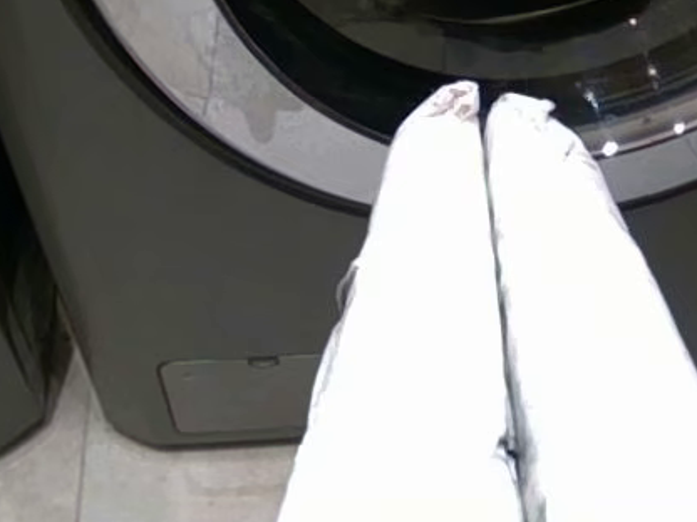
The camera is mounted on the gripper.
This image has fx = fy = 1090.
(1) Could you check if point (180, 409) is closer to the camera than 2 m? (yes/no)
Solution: yes
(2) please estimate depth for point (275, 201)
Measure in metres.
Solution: roughly 0.706 m
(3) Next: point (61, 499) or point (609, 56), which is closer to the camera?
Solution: point (609, 56)
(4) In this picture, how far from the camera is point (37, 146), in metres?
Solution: roughly 0.666 m
